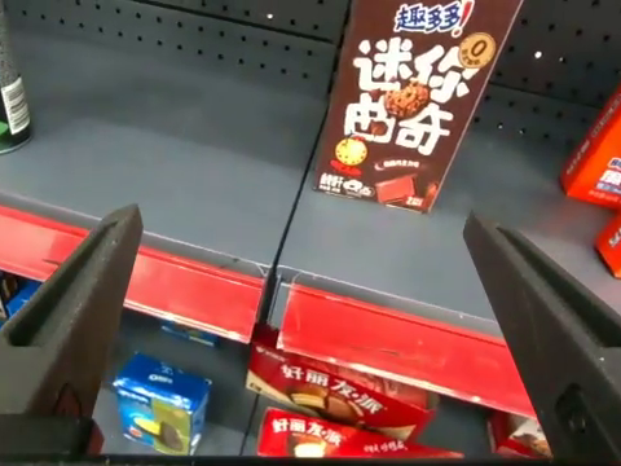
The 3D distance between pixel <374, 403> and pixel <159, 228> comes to forty centimetres.
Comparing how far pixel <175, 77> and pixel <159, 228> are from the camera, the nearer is pixel <159, 228>.
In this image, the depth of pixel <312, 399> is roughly fifty-six centimetres.
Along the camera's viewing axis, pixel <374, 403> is fifty-three centimetres out.
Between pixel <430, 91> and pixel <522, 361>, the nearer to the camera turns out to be pixel <522, 361>.
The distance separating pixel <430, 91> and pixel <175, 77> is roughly twenty-seven centimetres.
